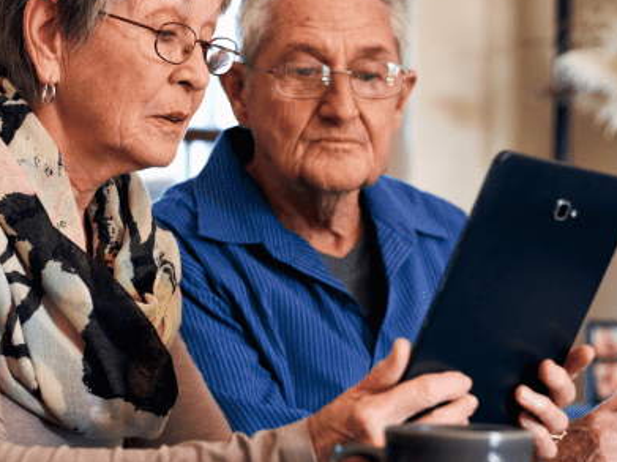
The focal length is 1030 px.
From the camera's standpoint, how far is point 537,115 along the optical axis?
11.6 feet

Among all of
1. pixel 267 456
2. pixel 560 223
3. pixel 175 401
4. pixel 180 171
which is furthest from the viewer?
pixel 180 171

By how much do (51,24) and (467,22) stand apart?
7.79 feet

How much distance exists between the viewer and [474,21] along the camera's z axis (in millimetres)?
3366

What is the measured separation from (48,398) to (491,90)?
261cm

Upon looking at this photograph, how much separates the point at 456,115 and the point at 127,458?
2.68 metres

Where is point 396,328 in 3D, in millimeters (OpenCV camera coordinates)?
(129, 144, 1534)

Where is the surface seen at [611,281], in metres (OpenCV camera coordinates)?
(0.98, 0.16, 3.43)

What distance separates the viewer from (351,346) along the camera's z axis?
1.49 m

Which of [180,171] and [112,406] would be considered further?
[180,171]

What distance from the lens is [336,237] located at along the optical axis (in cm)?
164

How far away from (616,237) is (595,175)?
5.0 inches

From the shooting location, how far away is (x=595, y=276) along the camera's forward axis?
3.65 feet

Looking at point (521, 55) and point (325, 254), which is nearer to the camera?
point (325, 254)

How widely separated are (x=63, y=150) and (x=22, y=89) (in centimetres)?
9

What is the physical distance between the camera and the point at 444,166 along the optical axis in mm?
3298

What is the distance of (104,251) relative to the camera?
1.25 m

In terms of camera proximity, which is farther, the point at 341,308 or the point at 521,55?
the point at 521,55

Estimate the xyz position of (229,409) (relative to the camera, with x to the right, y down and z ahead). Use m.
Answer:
(-0.10, 0.23, 1.33)

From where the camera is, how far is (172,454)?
79cm

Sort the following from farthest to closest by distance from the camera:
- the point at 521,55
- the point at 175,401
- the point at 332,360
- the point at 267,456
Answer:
the point at 521,55
the point at 332,360
the point at 175,401
the point at 267,456

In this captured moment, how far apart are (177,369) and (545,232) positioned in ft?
1.68

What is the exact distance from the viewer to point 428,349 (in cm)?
89
